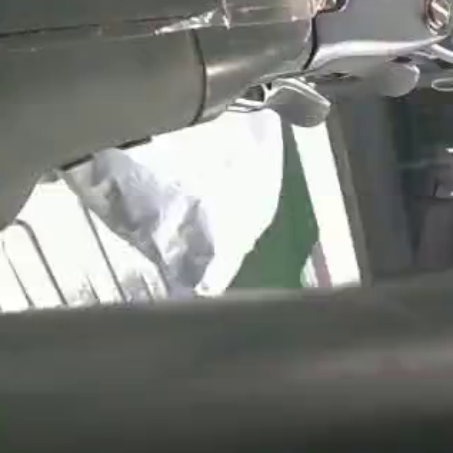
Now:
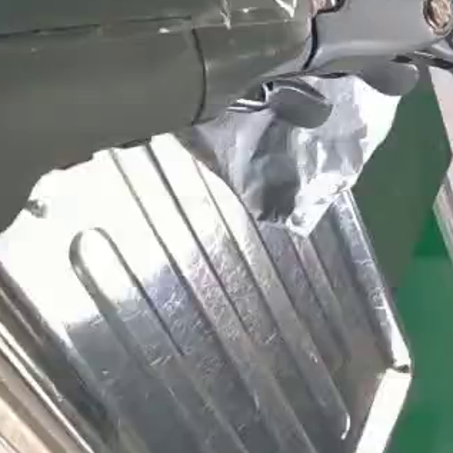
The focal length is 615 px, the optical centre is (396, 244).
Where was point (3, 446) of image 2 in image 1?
out of view
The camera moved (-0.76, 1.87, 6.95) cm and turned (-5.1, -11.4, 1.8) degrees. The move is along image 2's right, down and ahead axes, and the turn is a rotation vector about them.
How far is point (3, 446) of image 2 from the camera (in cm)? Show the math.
In image 1: out of view, so can't triangulate
Depth ≈ 19.7 cm
